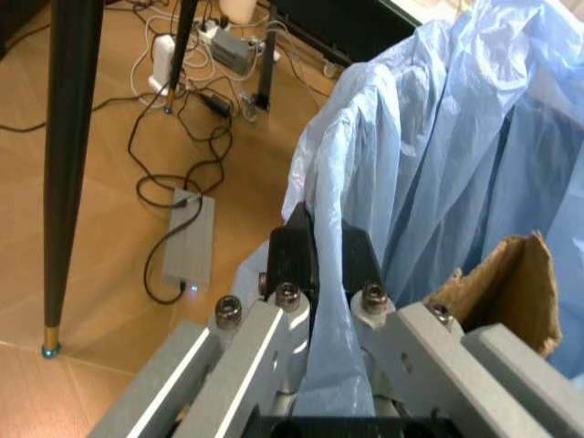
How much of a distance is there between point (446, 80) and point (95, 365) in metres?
0.807

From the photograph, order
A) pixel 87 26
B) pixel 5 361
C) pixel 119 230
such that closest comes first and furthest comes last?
pixel 87 26, pixel 5 361, pixel 119 230

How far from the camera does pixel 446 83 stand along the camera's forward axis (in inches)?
5.92

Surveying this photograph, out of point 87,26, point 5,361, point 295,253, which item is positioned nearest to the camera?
point 295,253

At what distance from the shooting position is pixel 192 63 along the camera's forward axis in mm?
1394

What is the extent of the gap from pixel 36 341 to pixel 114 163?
459 mm

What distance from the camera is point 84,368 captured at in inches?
26.02

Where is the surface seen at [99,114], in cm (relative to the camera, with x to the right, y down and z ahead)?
(-67.8, -28.1, 101.9)

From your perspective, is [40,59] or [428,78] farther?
[40,59]

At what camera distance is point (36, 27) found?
108.7 centimetres

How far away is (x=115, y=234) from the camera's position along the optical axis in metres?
0.840

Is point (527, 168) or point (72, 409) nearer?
point (527, 168)

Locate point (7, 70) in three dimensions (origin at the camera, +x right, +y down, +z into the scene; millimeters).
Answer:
(-927, -368, 948)

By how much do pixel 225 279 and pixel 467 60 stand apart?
851 mm

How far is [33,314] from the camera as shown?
2.205ft

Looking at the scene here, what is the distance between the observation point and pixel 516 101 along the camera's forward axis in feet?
0.498

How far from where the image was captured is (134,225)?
0.876 meters

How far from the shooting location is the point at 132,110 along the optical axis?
1.095 m

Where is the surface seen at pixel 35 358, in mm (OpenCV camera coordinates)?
(-562, 223, 634)

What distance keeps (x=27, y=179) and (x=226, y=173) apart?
593 millimetres

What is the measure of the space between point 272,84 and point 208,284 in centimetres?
105.6

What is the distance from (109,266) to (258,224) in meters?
0.489

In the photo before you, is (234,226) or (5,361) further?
(234,226)
